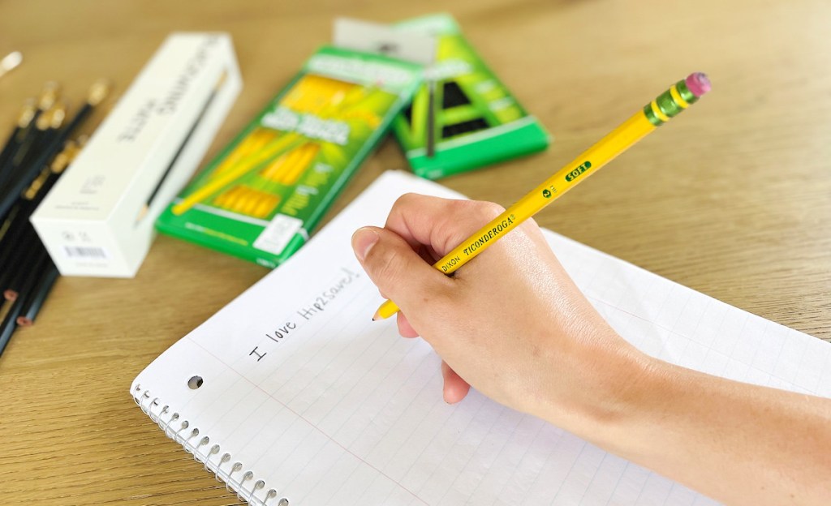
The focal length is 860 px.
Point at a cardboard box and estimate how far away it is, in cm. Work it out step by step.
Location: (301, 146)
Edges: (206, 246), (411, 34)
Size in the image = √((411 − 206)² + (246 − 34)²) = 295 px
Actual size ≈ 19.3 cm
Distance = focal length × actual size ÷ size in the image = 860 × 19.3 ÷ 295 = 56.3 cm
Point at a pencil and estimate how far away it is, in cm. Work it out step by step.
Location: (572, 174)
Edges: (375, 316), (706, 77)
Size in the image = √((706 − 375)² + (316 − 77)²) = 408 px
Actual size ≈ 17.1 cm
Distance = focal length × actual size ÷ size in the image = 860 × 17.1 ÷ 408 = 36.0 cm
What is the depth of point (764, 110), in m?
0.593
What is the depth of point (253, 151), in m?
0.569
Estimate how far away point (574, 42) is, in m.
0.685
